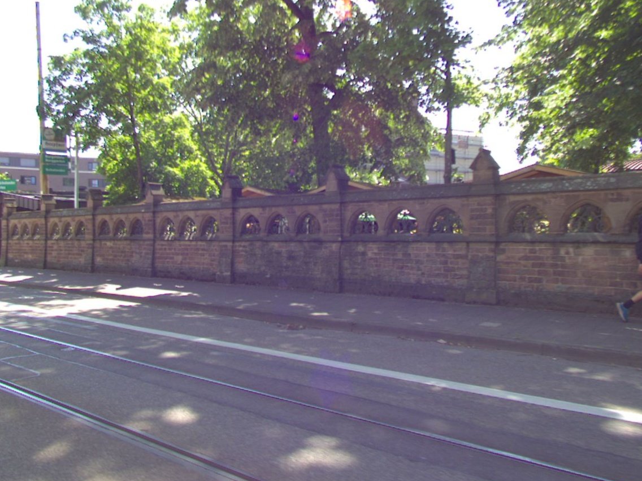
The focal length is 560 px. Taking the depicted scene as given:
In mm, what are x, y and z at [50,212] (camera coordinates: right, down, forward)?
(-10627, -1067, 21415)

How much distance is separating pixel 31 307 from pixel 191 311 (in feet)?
12.2

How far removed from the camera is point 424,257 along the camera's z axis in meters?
11.5

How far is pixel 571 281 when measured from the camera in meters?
9.87

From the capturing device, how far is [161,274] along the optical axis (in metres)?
16.7

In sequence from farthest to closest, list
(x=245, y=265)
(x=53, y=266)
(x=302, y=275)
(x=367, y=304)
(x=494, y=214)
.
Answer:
(x=53, y=266)
(x=245, y=265)
(x=302, y=275)
(x=367, y=304)
(x=494, y=214)

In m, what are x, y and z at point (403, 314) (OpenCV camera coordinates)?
(1.50, 1.32, 10.44)

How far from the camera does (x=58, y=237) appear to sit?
73.8ft

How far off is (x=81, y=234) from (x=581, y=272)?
1668 cm

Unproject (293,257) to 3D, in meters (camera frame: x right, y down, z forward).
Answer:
(-0.69, 0.41, 13.62)

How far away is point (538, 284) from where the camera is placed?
10215 millimetres

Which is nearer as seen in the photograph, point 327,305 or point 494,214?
point 494,214

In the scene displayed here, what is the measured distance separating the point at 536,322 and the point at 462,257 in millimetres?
2116

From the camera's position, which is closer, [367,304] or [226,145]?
[367,304]

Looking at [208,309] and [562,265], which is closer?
[562,265]

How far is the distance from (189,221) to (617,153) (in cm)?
2041

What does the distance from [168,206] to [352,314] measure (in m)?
8.39

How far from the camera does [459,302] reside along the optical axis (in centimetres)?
1103

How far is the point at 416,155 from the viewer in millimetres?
21936

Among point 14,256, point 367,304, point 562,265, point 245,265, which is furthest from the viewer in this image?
point 14,256

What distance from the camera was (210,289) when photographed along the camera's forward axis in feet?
47.9

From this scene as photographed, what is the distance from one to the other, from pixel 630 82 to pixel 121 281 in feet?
49.0

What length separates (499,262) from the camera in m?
10.6
